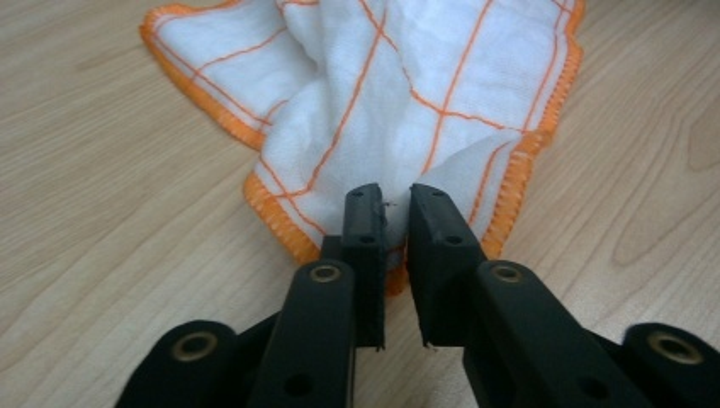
Question: how far past the point at (82, 347) is the point at (476, 34), depth-wise
(Unit: cm) Roughly is fine.
Answer: 4 centimeters

Question: Which one is closer up, the cloth at pixel (408, 77) or the point at (315, 378)?
Answer: the point at (315, 378)

Question: Say which is nearer to the lens: the point at (624, 359) or the point at (618, 141).
Answer: the point at (624, 359)

Question: please estimate depth for the point at (612, 272)
(Unit: cm) Roughly is fine.
Answer: 12 centimeters

Question: At what distance from the camera does the point at (33, 286) appear? (Unit: cm) Roughly is fine.
Answer: 12 centimeters

Question: How far is the point at (476, 34) located from the cloth at pixel (408, 77)? (Unit: cm) Roughly is fine.
Answer: 4 centimeters

